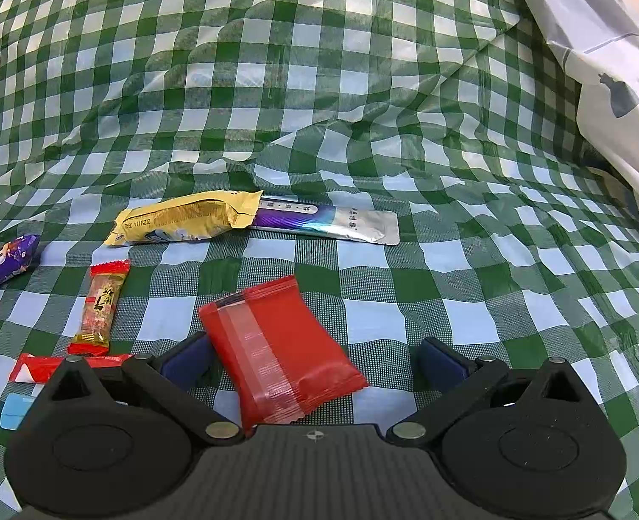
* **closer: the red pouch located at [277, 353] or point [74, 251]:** the red pouch located at [277, 353]
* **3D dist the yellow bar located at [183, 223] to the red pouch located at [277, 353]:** 5 in
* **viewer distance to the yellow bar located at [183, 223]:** 8 in
